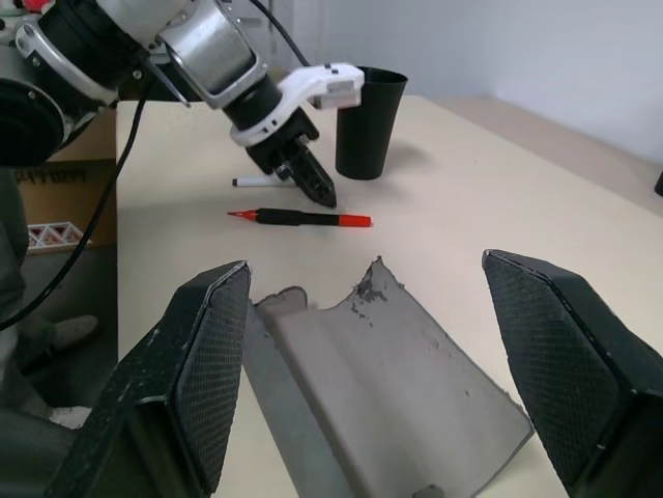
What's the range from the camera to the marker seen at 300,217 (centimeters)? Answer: 40.5 centimeters
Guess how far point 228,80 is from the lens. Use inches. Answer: 11.9 inches
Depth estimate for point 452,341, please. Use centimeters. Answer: 24.4 centimeters
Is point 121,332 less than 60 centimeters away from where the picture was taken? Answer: yes
